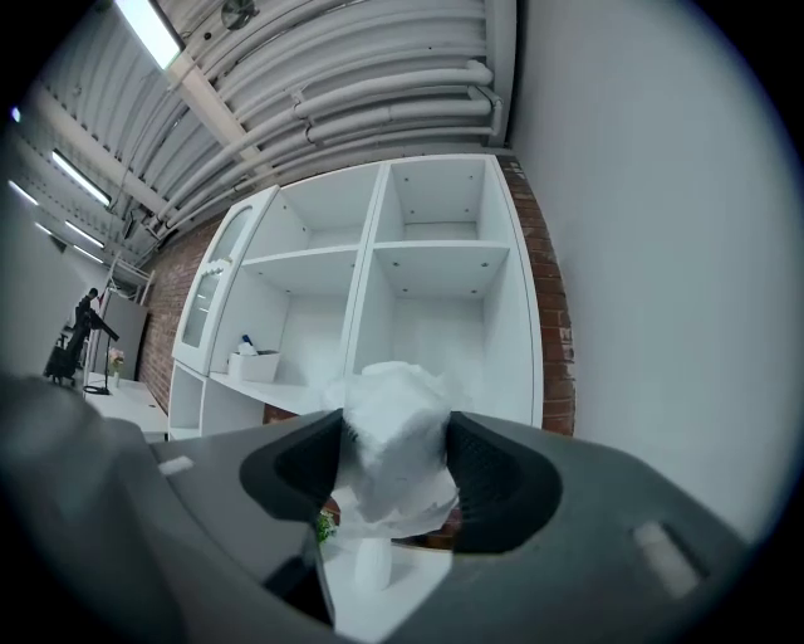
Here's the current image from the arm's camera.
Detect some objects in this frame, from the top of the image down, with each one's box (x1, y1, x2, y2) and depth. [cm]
1. white shelf cabinet: [171, 155, 543, 435], 37.0 cm
2. white storage box: [229, 351, 280, 382], 43.1 cm

